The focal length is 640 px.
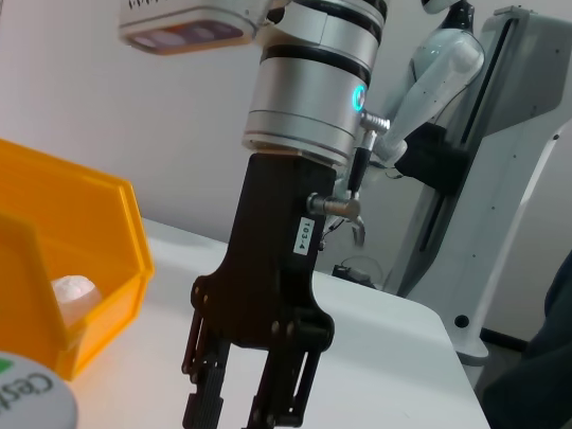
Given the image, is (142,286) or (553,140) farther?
(553,140)

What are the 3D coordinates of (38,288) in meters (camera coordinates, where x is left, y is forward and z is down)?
(0.133, 0.345, 0.040)

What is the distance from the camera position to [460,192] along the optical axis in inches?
78.65

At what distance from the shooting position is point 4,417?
0.098 meters

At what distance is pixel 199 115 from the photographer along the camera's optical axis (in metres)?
0.796

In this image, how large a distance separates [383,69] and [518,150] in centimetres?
85.7

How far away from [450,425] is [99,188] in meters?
0.330

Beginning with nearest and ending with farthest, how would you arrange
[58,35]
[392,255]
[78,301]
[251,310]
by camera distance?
[251,310] < [78,301] < [58,35] < [392,255]

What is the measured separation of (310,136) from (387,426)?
0.977ft

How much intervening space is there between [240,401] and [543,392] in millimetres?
1165

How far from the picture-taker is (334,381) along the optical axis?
528 millimetres

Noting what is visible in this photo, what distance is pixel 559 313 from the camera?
1.489 metres

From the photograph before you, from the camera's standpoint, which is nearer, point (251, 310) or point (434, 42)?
point (251, 310)

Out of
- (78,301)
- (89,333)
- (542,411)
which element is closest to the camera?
(89,333)

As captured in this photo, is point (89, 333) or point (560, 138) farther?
point (560, 138)

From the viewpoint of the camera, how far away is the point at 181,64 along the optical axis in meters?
0.779

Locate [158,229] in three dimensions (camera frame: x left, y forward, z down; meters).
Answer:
(0.152, 0.762, 0.018)

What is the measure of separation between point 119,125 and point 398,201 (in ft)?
6.055

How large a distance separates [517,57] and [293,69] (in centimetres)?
181.9

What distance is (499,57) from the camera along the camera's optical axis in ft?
6.393

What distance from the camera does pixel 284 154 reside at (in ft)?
0.906

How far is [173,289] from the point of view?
60.7 cm

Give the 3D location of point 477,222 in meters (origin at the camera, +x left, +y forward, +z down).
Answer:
(-0.583, 2.007, 0.026)
